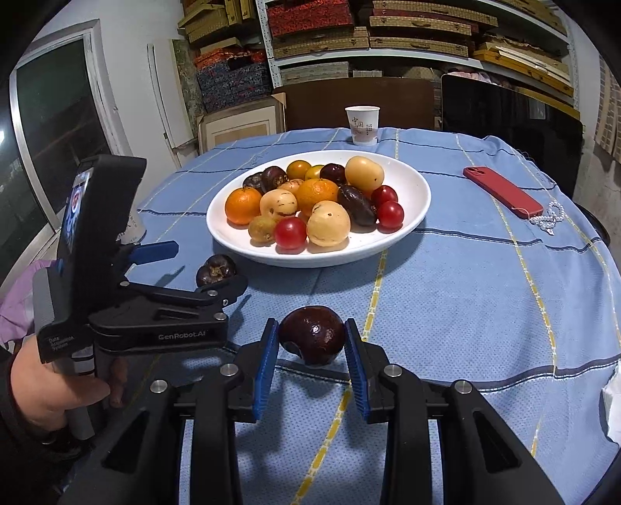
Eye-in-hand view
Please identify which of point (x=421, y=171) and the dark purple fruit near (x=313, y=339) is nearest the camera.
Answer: dark purple fruit near (x=313, y=339)
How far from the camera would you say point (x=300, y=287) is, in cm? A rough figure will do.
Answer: 20
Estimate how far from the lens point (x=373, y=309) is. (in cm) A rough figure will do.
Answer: 18
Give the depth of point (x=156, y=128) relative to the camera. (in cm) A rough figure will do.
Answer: 106
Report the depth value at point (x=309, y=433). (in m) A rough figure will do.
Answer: 0.12
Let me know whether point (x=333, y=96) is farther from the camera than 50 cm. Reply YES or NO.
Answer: YES
